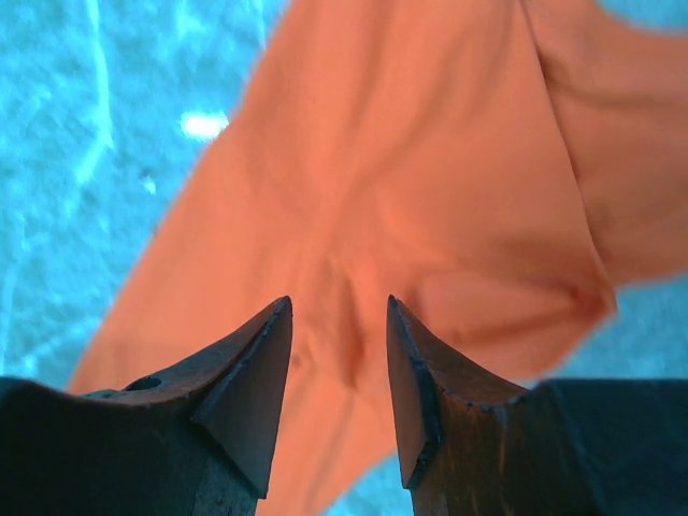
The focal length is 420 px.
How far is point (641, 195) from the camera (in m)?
0.203
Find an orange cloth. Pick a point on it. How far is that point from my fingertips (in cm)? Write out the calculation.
Where the fingertips would meet: at (337, 308), depth ≈ 14.9 cm
Orange cloth: at (474, 160), depth ≈ 21.8 cm
Forward = object depth - fingertip depth = 21.8 - 14.9 = 6.9 cm
Right of the fingertips ≈ 6.8 cm
Down from the fingertips ≈ -6.8 cm
Total distance = √(forward² + right² + down²) = √(6.9² + 6.8² + (-6.8)²) = 11.8 cm
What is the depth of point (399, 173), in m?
0.228
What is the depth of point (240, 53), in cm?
23.4
